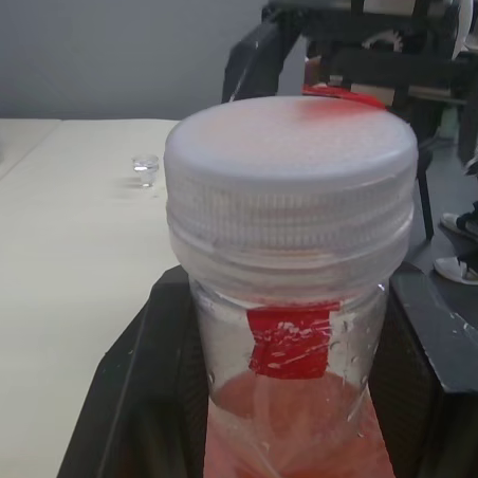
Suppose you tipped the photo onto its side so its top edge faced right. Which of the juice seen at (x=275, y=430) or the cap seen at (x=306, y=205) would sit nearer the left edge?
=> The juice
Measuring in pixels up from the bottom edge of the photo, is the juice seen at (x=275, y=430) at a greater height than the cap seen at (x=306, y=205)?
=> No
